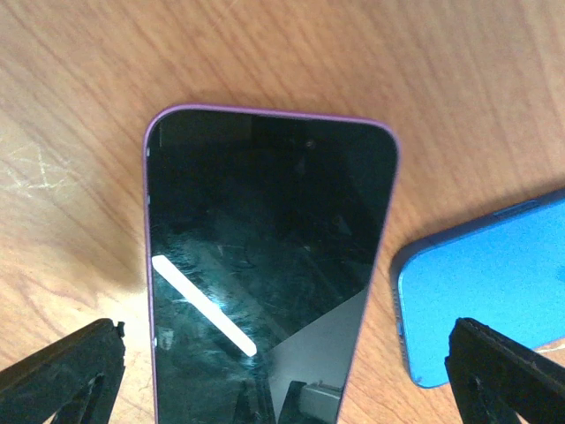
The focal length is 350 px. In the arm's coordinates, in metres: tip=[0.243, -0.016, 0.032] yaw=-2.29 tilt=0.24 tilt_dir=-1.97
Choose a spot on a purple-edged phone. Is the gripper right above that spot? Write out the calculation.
Purple-edged phone: at (267, 202)
Going straight down, the gripper lands at: (271, 300)
Error right in the picture ≈ 0.000 m
Error up in the picture ≈ 0.033 m
Picture right, in the arm's axes = (cos(yaw), sin(yaw)) = (cos(-2.29), sin(-2.29)) = (-0.659, -0.752)
Picture up, in the arm's axes = (-sin(yaw), cos(yaw)) = (0.752, -0.659)
Move = error right * picture right + error up * picture up = 0.000 * (-0.659, -0.752) + 0.033 * (0.752, -0.659) = (0.025, -0.022) m
Goal = tip + move = (0.243, -0.016) + (0.025, -0.022) = (0.268, -0.038) m
Length of the move = sqrt(0.025^2 + (-0.022)^2) = 0.033 m
Lined up (within 0.02 m)? 0.033 >= 0.02, so no
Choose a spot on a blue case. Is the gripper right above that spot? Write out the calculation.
Blue case: at (493, 269)
Going straight down, the gripper lands at: (271, 300)
Error right in the picture ≈ 0.084 m
Error up in the picture ≈ -0.001 m
Picture right, in the arm's axes = (cos(yaw), sin(yaw)) = (cos(-2.29), sin(-2.29)) = (-0.659, -0.752)
Picture up, in the arm's axes = (-sin(yaw), cos(yaw)) = (0.752, -0.659)
Move = error right * picture right + error up * picture up = 0.084 * (-0.659, -0.752) + (-0.001) * (0.752, -0.659) = (-0.056, -0.063) m
Goal = tip + move = (0.243, -0.016) + (-0.056, -0.063) = (0.187, -0.079) m
Length of the move = sqrt((-0.056)^2 + (-0.063)^2) = 0.084 m
Lined up (within 0.02 m)? 0.084 >= 0.02, so no
